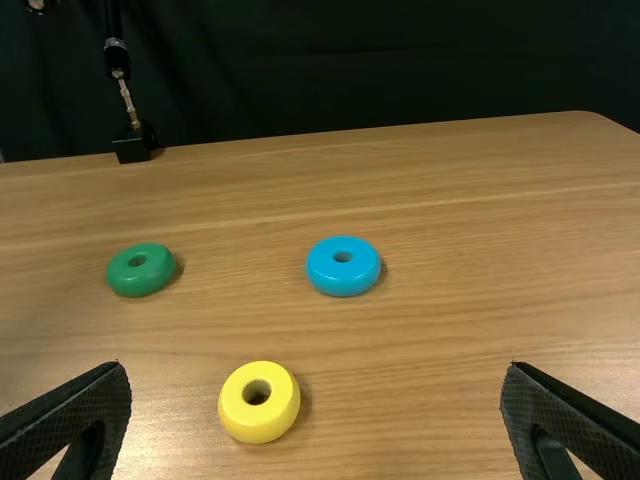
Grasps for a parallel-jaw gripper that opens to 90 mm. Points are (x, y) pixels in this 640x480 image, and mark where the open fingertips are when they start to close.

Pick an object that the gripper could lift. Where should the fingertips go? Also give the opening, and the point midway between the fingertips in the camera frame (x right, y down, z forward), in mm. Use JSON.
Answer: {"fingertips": [[97, 293], [186, 257]], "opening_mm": 80, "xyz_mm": [-153, 30, 349]}

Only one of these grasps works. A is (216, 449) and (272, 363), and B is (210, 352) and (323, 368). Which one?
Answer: A

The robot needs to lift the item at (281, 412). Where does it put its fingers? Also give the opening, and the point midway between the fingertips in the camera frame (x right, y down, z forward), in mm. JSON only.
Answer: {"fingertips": [[204, 430], [315, 389]], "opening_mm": 71, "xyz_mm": [-32, 103, 237]}

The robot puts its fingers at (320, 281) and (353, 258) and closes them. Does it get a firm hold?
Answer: No

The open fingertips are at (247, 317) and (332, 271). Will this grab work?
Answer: No

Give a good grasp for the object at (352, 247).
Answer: [[294, 273], [392, 271]]

